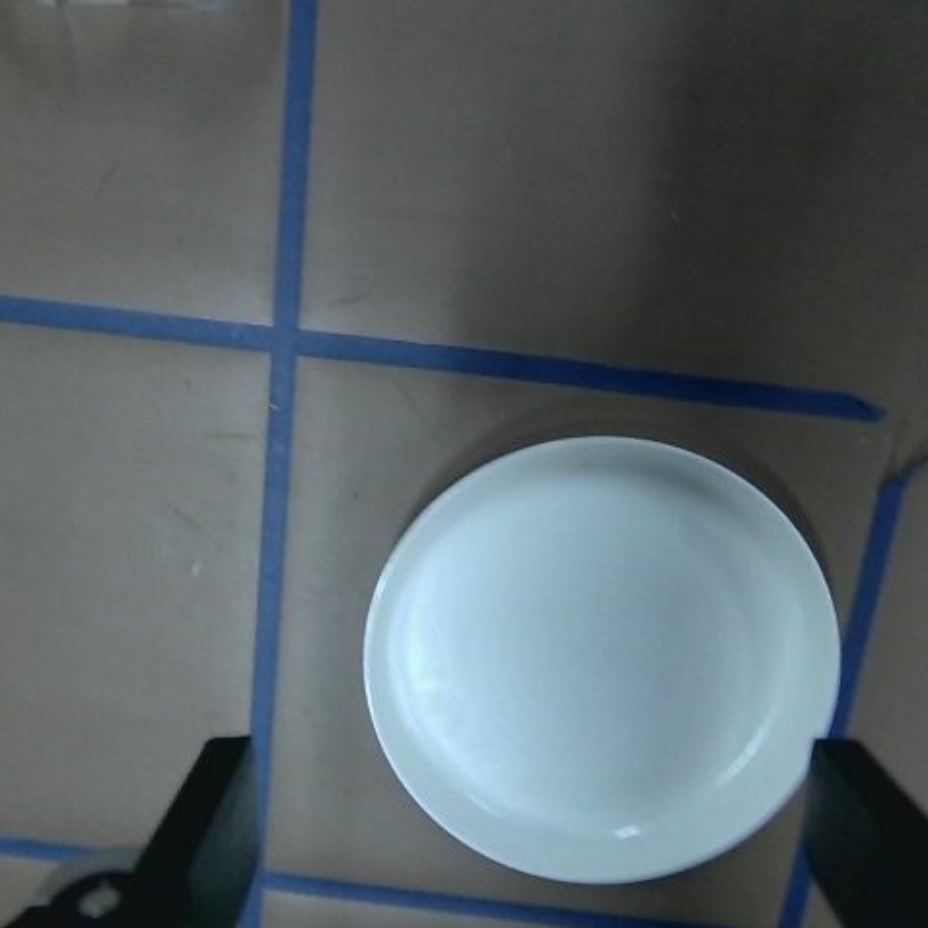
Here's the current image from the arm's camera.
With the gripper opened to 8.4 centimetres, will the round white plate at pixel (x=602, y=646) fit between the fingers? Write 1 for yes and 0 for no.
0

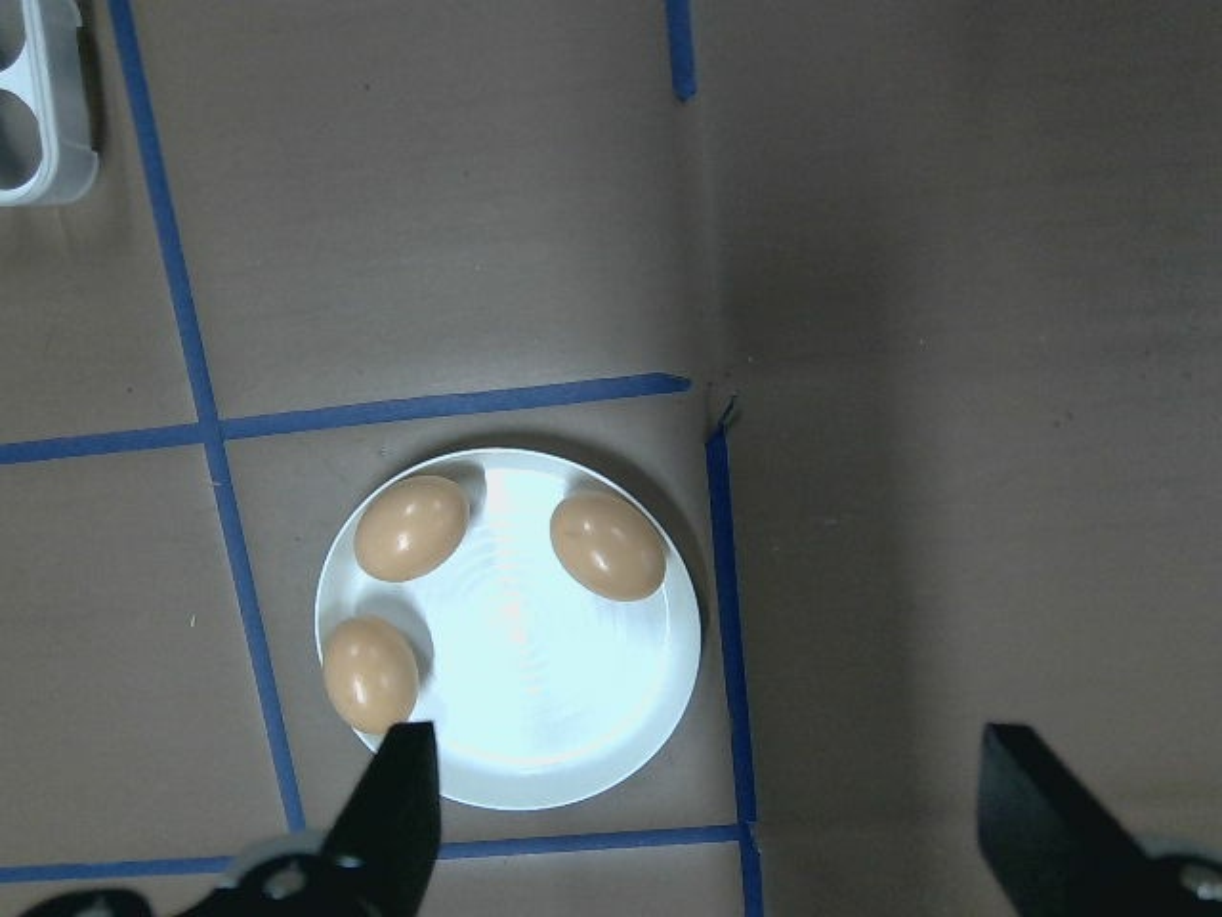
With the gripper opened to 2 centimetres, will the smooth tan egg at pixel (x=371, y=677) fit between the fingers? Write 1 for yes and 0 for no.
0

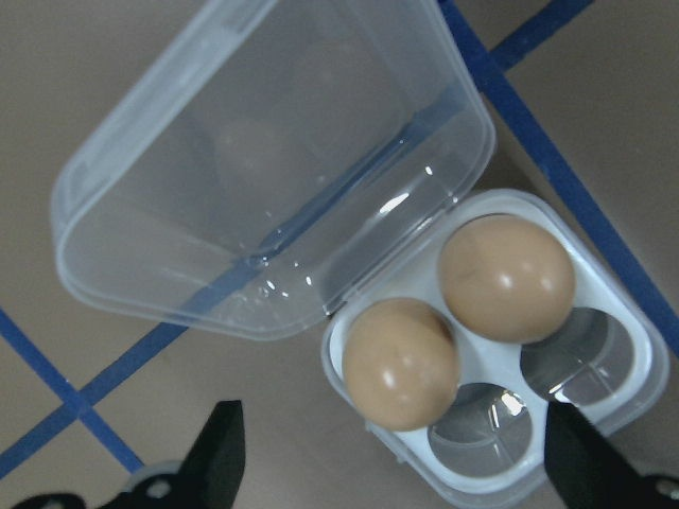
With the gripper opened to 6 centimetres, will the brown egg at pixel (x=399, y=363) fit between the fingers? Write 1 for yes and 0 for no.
1

